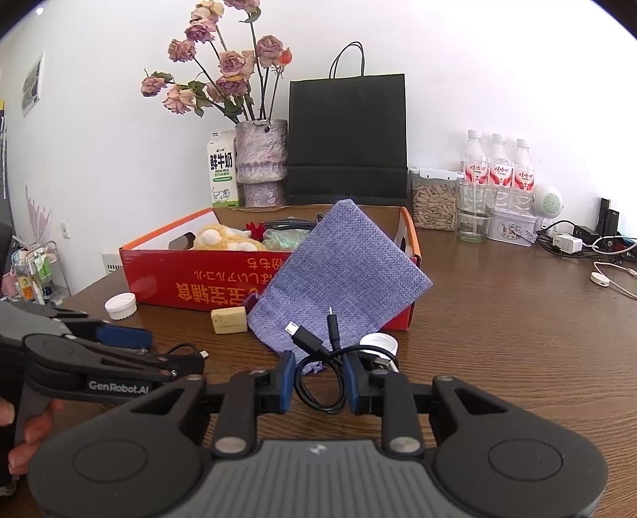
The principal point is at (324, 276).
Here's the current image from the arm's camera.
What are the coordinates, in inches, of the plush toy in a camera-centered frame with axes x right, y down, z forward?
=> (-5.0, -2.4, 13.3)
